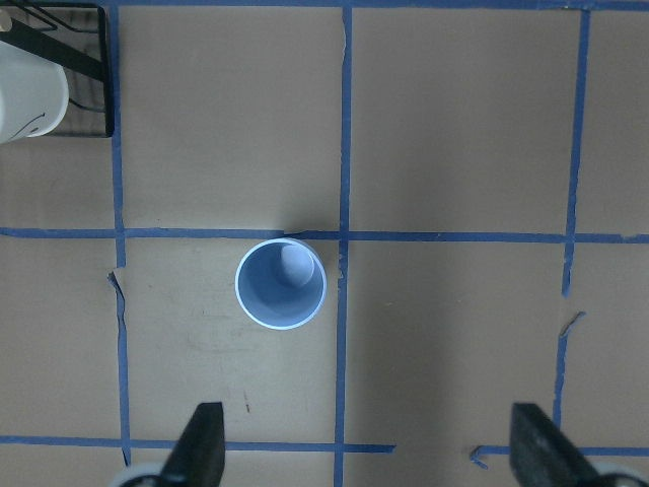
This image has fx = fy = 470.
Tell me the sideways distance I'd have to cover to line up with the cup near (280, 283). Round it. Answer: 7 cm left.
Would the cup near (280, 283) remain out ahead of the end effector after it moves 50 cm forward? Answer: No.
